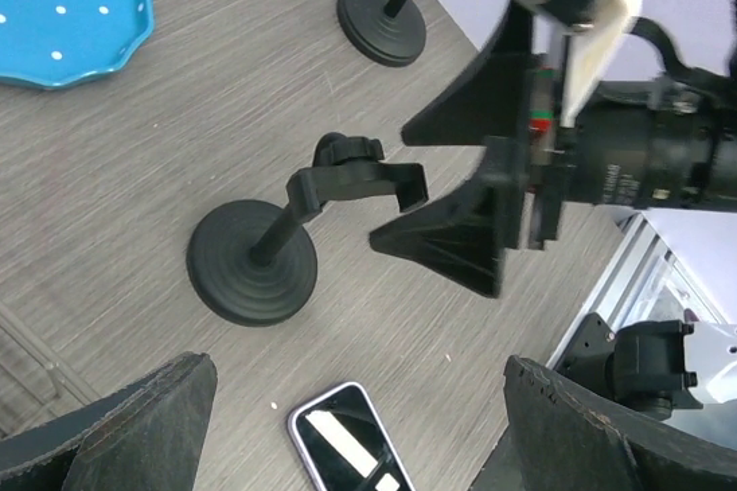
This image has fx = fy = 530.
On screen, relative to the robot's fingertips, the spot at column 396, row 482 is lower.
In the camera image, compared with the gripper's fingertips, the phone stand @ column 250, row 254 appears higher.
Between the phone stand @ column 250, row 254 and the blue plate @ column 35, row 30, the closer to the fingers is the phone stand.
